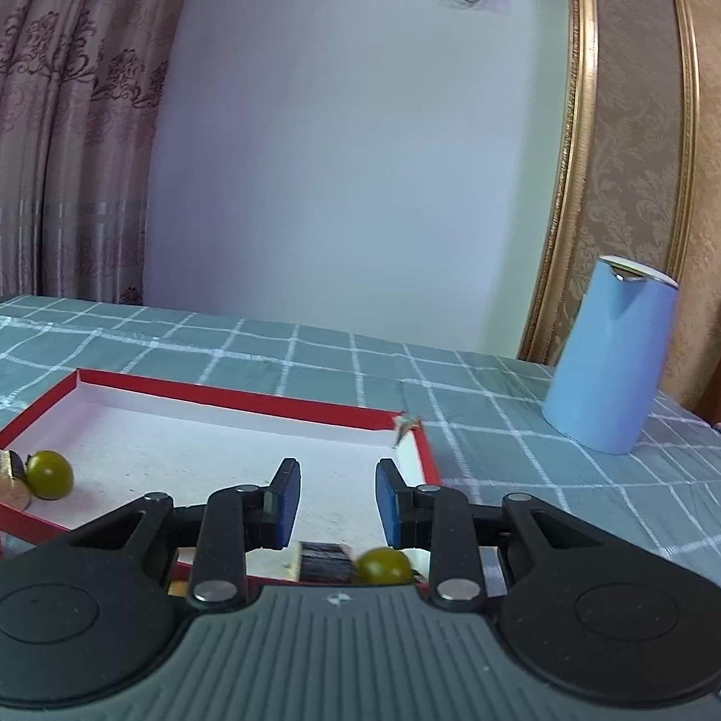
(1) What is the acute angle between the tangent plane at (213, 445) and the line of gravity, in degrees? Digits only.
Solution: 88
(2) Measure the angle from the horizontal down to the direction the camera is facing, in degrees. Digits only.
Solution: 20
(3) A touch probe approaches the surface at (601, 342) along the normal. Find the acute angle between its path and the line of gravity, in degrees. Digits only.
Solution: 88
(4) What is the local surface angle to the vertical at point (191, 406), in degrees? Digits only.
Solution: 25
